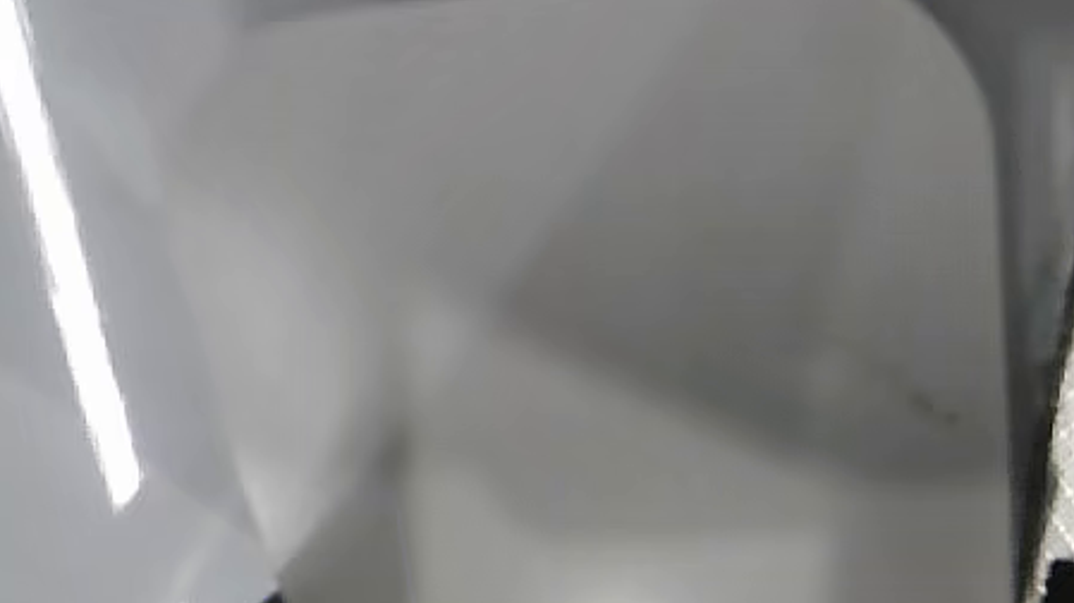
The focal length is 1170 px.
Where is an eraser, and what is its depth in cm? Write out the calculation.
Pixel: (658, 470)
Edge pixels: (255, 506), (1003, 480)
Apparent size = sqrt((1003 - 255)^2 + (506 - 480)^2) = 748 px
Physical size: about 6.5 cm
Depth = focal length * physical size / apparent size = 1170 * 6.5 / 748 = 10.2 cm
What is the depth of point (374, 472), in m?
0.100
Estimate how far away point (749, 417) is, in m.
0.099
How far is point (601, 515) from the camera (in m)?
0.102
